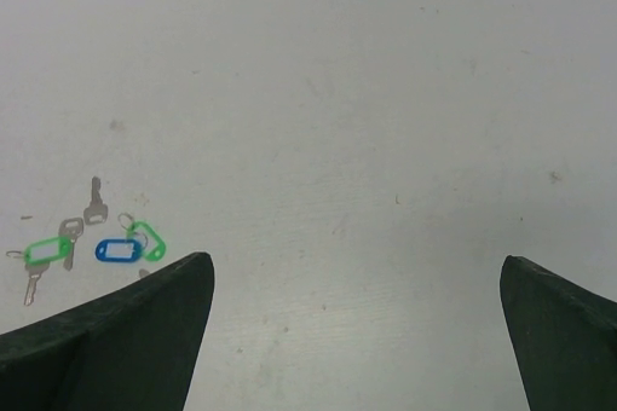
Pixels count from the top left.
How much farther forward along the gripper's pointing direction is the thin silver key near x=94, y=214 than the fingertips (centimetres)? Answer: Looks like 21.8 centimetres.
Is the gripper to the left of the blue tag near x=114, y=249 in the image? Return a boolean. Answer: false
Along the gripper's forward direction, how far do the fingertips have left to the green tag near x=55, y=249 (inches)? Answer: 7.3 inches ahead.
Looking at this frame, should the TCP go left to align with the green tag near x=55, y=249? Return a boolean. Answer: true
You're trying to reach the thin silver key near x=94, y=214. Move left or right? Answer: left
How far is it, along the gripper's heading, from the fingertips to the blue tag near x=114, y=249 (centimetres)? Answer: Estimated 18.1 centimetres.
